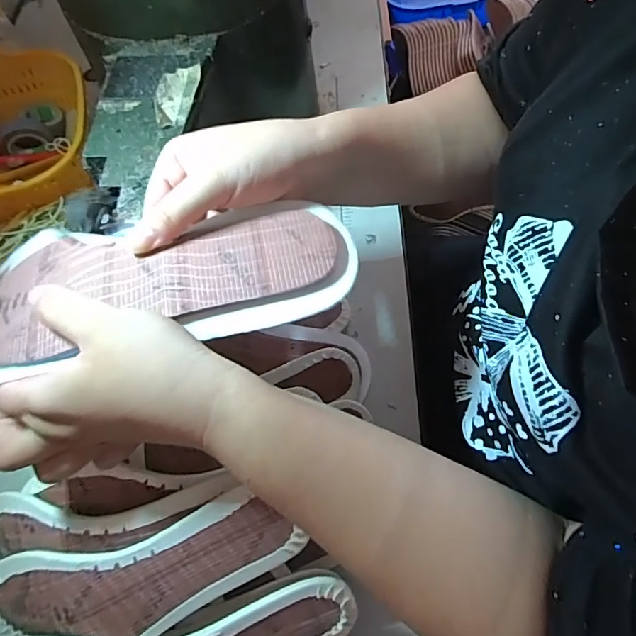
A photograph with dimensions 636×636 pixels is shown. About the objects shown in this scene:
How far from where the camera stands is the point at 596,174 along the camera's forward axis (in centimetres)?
20.4

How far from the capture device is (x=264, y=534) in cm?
29.0

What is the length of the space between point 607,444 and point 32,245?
13.13 inches

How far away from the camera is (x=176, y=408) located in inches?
8.74

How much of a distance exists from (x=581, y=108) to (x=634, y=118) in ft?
0.079

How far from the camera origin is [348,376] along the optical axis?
0.400m

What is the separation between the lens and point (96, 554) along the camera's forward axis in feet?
0.977

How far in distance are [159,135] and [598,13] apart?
0.887ft

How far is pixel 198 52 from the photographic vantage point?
1.107 feet

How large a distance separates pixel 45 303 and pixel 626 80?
29.9cm

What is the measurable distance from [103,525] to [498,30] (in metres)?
1.191

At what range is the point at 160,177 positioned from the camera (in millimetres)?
276

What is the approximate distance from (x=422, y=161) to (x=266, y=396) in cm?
20.0

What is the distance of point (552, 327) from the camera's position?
0.204 metres

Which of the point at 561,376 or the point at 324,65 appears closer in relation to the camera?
the point at 561,376

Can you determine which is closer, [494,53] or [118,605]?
[118,605]

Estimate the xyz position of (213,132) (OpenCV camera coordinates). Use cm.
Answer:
(-6.3, -11.5, 27.2)

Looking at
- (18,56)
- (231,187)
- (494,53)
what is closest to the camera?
(231,187)

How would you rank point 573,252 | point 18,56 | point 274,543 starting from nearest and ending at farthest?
point 573,252, point 274,543, point 18,56

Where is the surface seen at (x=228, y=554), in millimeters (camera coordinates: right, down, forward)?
(-51, 135, 294)

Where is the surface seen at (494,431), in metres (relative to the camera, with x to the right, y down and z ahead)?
(0.129, 0.079, 0.340)

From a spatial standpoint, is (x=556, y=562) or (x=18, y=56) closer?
(x=556, y=562)

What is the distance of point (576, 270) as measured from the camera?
0.195 metres
